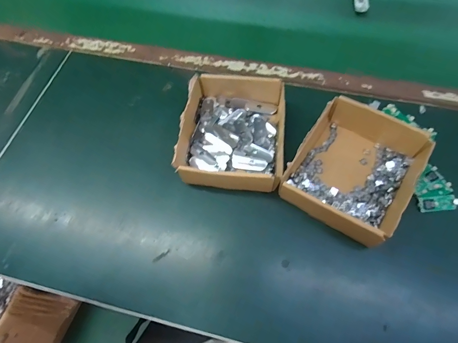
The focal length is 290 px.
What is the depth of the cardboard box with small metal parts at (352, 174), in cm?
40.3
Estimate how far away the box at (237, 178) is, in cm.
43.8
